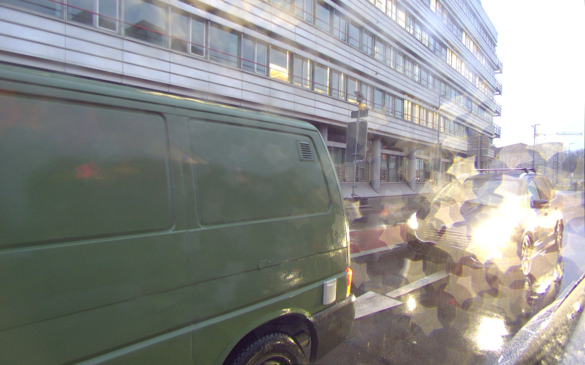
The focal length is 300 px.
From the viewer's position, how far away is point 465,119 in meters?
33.5

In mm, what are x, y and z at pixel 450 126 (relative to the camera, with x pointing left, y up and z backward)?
(-16086, 5071, -30124)

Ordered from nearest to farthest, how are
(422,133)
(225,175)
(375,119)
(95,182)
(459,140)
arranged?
1. (95,182)
2. (225,175)
3. (375,119)
4. (422,133)
5. (459,140)

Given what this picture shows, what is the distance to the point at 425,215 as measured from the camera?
17.9 feet

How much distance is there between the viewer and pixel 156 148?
4.48 feet

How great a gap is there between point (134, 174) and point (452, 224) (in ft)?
16.5

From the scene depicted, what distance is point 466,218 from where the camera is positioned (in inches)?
194

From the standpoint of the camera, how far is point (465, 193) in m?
7.12

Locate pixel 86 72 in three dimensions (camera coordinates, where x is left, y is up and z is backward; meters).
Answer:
(0.82, 0.42, -1.23)

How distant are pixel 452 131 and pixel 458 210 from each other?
95.6 ft

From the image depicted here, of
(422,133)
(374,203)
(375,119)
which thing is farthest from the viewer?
(422,133)

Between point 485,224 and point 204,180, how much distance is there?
15.4ft

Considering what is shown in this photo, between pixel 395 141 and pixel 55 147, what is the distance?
25.4m

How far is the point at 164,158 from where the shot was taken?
4.10 feet

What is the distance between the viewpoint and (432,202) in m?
5.98

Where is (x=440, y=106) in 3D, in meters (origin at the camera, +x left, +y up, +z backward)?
(-13.97, 6.40, -27.90)

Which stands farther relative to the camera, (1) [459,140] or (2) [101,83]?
(1) [459,140]

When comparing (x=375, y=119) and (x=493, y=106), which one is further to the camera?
(x=493, y=106)

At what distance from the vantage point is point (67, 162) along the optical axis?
1022 millimetres

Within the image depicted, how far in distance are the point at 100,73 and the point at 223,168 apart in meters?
0.63

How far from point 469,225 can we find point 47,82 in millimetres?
5376

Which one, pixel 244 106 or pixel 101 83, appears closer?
pixel 101 83

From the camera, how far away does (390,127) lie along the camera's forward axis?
21251 mm
